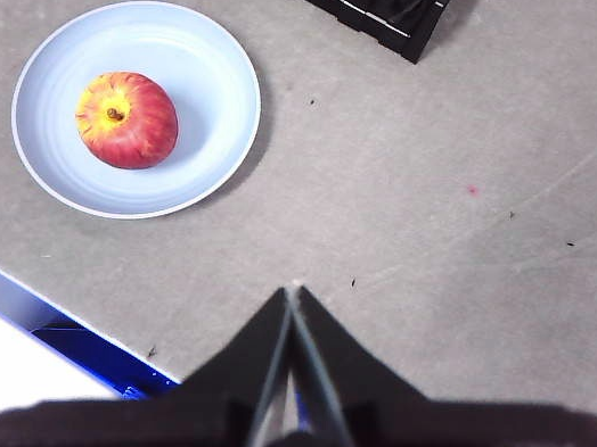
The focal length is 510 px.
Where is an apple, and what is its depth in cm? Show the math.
Position in the image: (127, 112)
Edges: (126, 72), (126, 167)
Size in the image = 167 - 72 = 95 px
Real size ≈ 7.1 cm
Distance = focal length × real size / size in the image = 510 × 7.1 / 95 = 38.1 cm
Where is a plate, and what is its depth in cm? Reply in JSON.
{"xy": [166, 42], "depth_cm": 46.4}
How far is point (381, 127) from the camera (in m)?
0.453
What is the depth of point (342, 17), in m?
0.479
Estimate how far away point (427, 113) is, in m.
0.459
